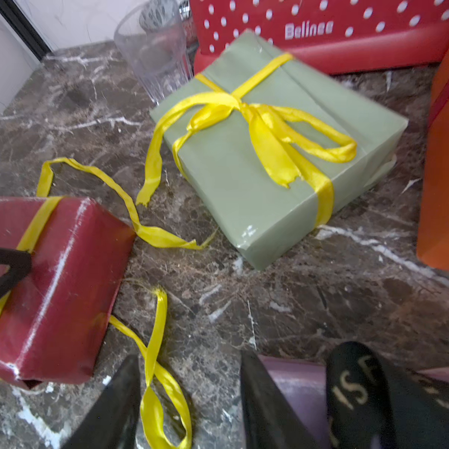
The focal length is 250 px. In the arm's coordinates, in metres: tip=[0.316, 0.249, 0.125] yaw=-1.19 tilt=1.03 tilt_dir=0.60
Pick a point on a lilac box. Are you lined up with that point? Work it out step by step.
Lilac box: pixel (298, 384)
Going straight down, the gripper lands at: (242, 374)
Offset right in the picture ≈ 0.038 m
Offset up in the picture ≈ -0.005 m
Picture right, in the arm's axes = (cos(yaw), sin(yaw)) = (cos(-1.19), sin(-1.19)) = (0.372, -0.928)
Picture up, in the arm's axes = (-sin(yaw), cos(yaw)) = (0.928, 0.372)
Move = offset right × picture right + offset up × picture up = 0.038 × (0.372, -0.928) + (-0.005) × (0.928, 0.372) = (0.009, -0.037) m
New position = tip + move = (0.316, 0.249) + (0.009, -0.037) = (0.325, 0.212) m
Distance to move = √(0.009² + (-0.037)²) = 0.038 m
Lined up (within 0.02 m)? 0.038 ≥ 0.02, so no
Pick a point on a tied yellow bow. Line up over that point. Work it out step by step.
Tied yellow bow: pixel (259, 124)
Going straight down, the gripper lands at: (242, 374)
Offset right in the picture ≈ 0.042 m
Offset up in the picture ≈ 0.147 m
Picture right, in the arm's axes = (cos(yaw), sin(yaw)) = (cos(-1.19), sin(-1.19)) = (0.372, -0.928)
Picture up, in the arm's axes = (-sin(yaw), cos(yaw)) = (0.928, 0.372)
Move = offset right × picture right + offset up × picture up = 0.042 × (0.372, -0.928) + 0.147 × (0.928, 0.372) = (0.152, 0.016) m
New position = tip + move = (0.316, 0.249) + (0.152, 0.016) = (0.468, 0.265) m
Distance to move = √(0.152² + 0.016²) = 0.153 m
Lined up before the move (within 0.02 m)? 0.153 ≥ 0.02, so no
